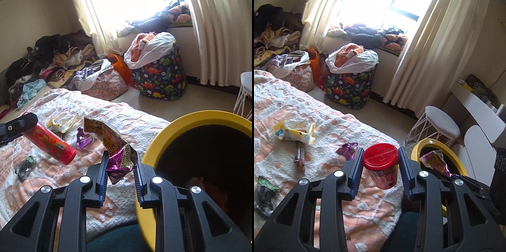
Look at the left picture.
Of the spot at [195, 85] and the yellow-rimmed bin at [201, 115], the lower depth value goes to the yellow-rimmed bin at [201, 115].
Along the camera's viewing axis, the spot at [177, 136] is 202 mm out.
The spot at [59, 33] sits 1760 mm from the camera.
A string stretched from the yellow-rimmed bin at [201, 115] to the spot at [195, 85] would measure 1224 mm.
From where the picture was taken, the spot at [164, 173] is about 188 mm away.
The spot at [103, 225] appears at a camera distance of 163 mm.
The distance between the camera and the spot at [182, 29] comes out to 868 mm.
